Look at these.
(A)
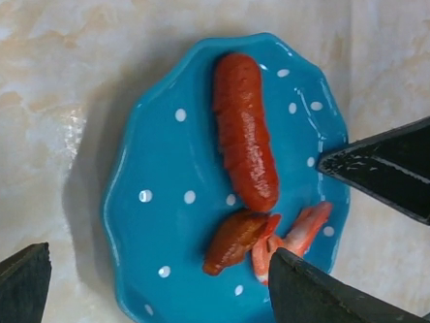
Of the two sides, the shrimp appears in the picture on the right.
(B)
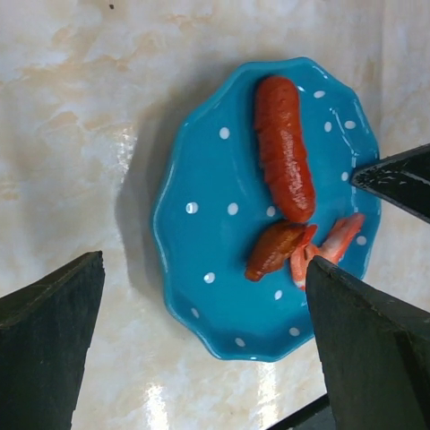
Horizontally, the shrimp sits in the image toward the right.
